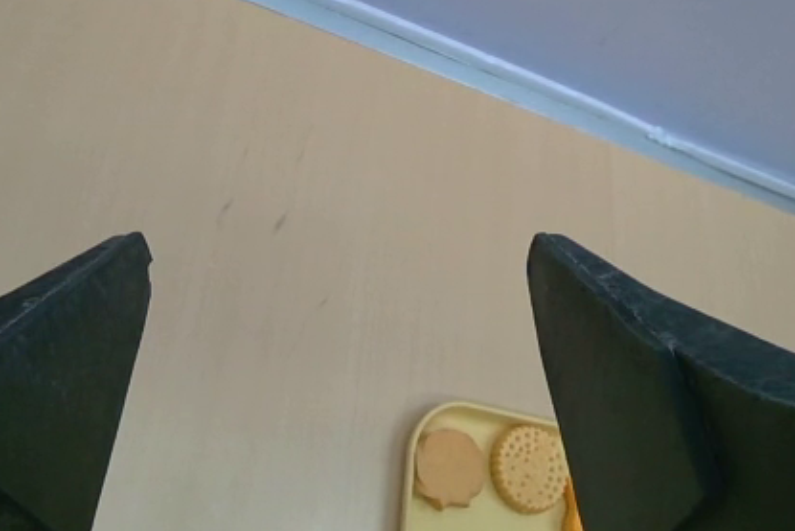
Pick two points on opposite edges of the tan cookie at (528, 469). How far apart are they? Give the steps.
Actual size ~ 4.7 cm
Edge pixels: (528, 426), (528, 512)
Size in the image = 512 - 426 = 86 px
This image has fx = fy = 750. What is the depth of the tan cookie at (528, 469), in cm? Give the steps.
Distance = focal length * actual size / size in the image = 750 * 4.7 / 86 = 41.0 cm
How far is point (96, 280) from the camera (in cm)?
12.4
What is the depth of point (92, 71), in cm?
45.2
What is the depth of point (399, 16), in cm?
58.0
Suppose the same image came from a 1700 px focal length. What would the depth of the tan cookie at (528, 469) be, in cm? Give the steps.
Distance = focal length * actual size / size in the image = 1700 * 4.7 / 86 = 92.9 cm
